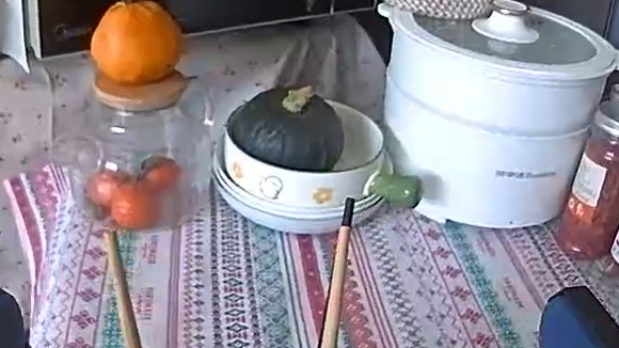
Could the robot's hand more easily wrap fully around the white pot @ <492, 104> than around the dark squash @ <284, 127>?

No.

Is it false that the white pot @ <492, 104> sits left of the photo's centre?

Yes.

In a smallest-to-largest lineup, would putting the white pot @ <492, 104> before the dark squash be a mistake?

Yes.

